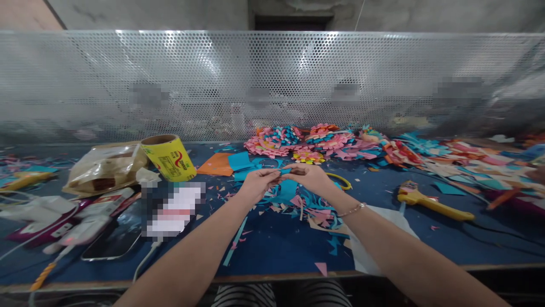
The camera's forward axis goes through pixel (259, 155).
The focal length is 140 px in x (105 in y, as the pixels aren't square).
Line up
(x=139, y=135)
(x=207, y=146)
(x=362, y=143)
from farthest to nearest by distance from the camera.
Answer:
(x=139, y=135), (x=207, y=146), (x=362, y=143)

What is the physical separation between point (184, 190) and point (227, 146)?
0.331m

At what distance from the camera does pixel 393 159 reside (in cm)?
46.6

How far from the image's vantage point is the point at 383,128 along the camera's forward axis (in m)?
0.731

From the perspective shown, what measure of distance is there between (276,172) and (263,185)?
0.161ft

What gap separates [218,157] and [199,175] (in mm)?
135

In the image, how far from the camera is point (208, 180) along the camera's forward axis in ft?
1.372

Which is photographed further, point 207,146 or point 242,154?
point 207,146

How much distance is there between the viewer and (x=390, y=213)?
0.302m

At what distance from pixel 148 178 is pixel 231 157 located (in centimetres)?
24.2

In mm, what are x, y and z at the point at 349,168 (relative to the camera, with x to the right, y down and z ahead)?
(311, 58, 474)

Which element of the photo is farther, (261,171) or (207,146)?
(207,146)

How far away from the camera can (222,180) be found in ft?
1.356

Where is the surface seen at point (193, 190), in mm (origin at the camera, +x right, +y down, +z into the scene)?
(-175, 122, 366)

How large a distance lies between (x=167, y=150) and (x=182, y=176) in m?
0.118

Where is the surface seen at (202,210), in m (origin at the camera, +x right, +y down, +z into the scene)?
(-0.130, 0.168, 0.315)

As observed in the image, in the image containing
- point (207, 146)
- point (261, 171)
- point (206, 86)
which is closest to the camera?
point (261, 171)

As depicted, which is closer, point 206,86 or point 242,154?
point 242,154

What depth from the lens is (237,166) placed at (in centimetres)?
46.4

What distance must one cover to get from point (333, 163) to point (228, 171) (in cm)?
37.3

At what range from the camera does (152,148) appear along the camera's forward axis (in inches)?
12.39

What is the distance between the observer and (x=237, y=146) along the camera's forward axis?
25.11 inches

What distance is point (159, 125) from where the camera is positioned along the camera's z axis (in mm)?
905
